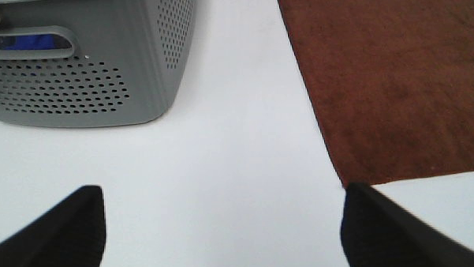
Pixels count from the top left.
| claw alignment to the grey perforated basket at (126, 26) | left by 0.08 m; up by 0.02 m |
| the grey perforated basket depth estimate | 0.35 m |
